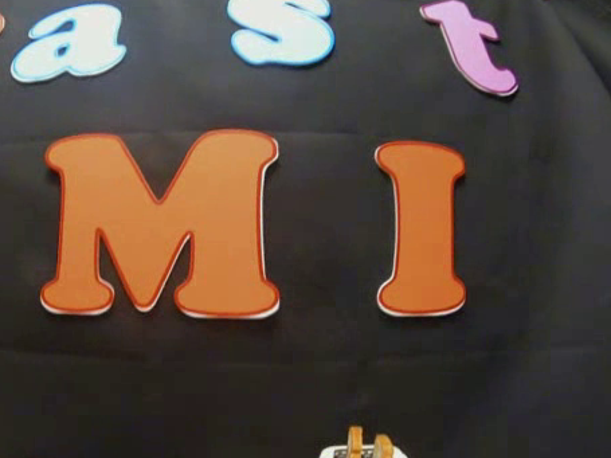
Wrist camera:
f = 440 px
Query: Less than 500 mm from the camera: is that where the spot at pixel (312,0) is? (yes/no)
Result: no
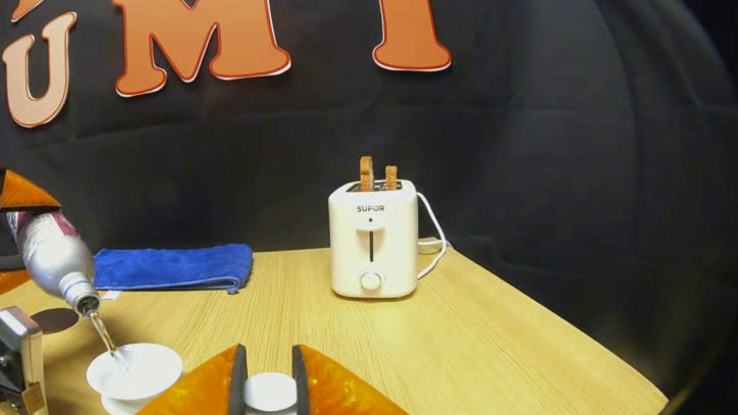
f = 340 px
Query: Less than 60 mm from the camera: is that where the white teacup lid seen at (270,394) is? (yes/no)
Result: no
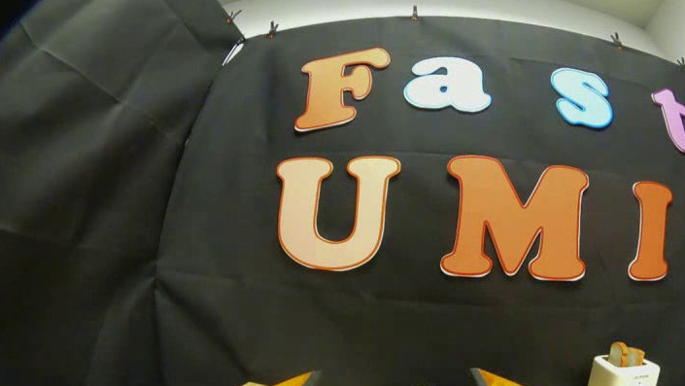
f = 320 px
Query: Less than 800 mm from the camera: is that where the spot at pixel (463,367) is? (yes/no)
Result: yes
